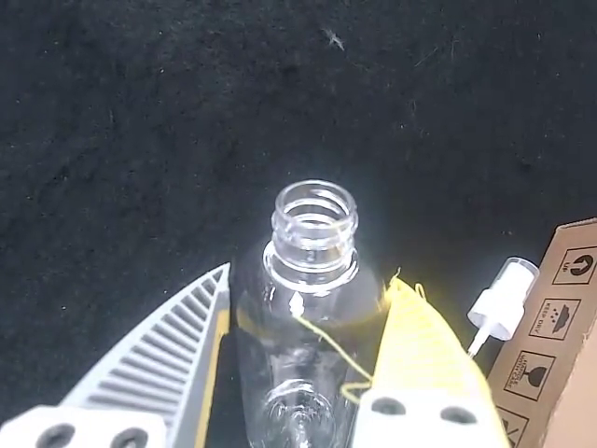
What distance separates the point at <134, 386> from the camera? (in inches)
~3 inches
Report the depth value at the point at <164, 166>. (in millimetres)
~215 millimetres
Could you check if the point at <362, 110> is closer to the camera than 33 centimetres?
yes
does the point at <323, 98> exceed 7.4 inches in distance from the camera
yes
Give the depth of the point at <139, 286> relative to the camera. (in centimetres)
~20 centimetres
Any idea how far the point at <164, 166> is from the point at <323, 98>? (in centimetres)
~9 centimetres
